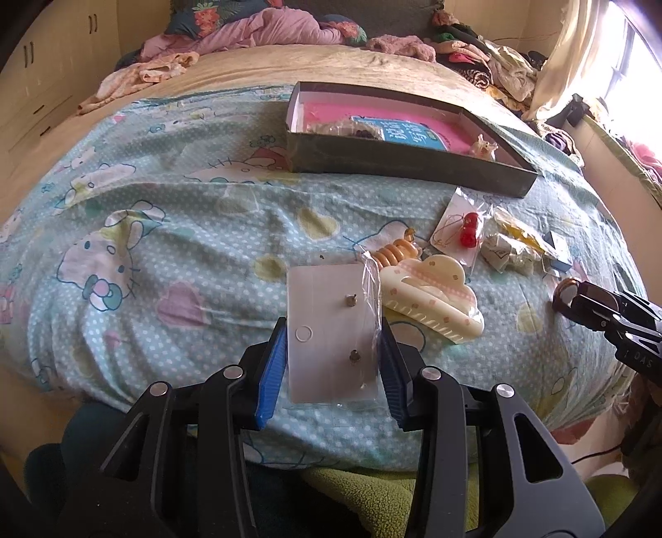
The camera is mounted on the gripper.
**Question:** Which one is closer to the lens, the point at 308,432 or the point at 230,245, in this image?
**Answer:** point at 308,432

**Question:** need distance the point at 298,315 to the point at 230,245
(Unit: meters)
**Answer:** 0.085

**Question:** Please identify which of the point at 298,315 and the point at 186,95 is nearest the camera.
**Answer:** point at 298,315

